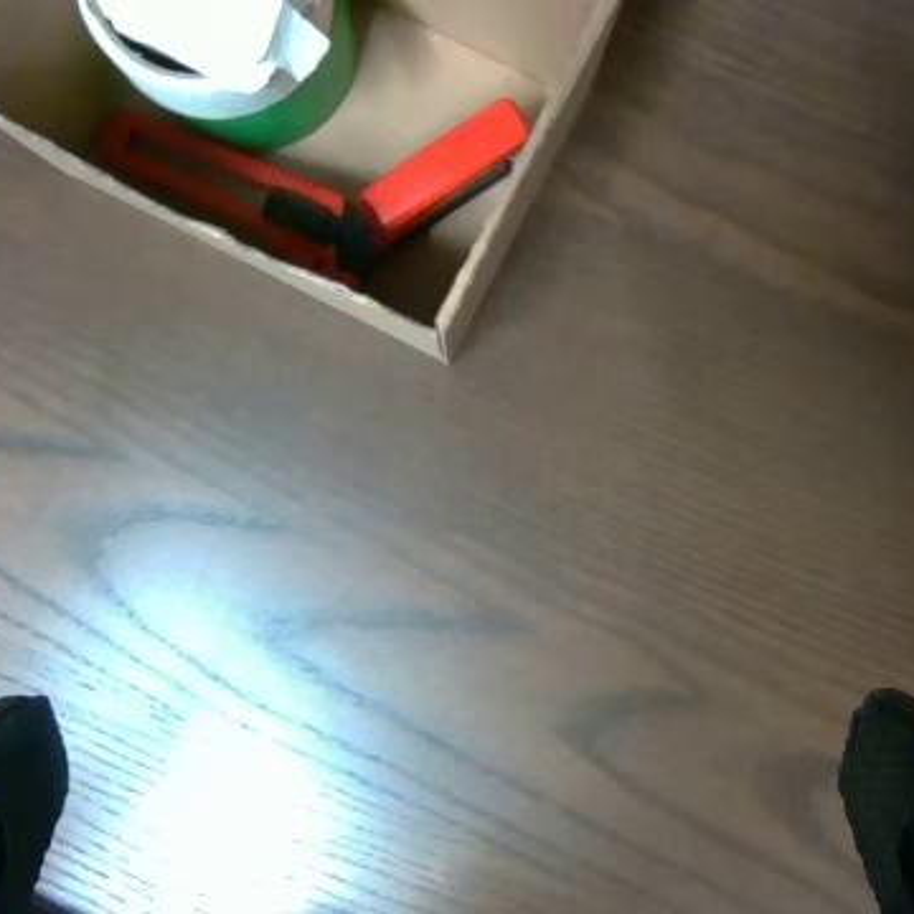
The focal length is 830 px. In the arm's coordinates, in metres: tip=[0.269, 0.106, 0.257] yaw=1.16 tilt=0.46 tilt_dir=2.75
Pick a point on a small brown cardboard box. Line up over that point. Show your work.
Small brown cardboard box: at (458, 54)
Going straight down, the gripper lands at: (456, 550)
Offset right in the picture ~ -0.001 m
Offset up in the picture ~ 0.220 m
Picture right, in the arm's axes = (cos(yaw), sin(yaw)) = (cos(1.16), sin(1.16)) = (0.399, 0.917)
Picture up, in the arm's axes = (-sin(yaw), cos(yaw)) = (-0.917, 0.399)
Move = offset right * picture right + offset up * picture up = -0.001 * (0.399, 0.917) + 0.220 * (-0.917, 0.399) = (-0.202, 0.087) m
Goal = tip + move = (0.269, 0.106) + (-0.202, 0.087) = (0.067, 0.193) m
Distance to move = sqrt((-0.202)**2 + 0.087**2) = 0.220 m
Lined up to begin with (within 0.02 m)? 0.220 >= 0.02, so no
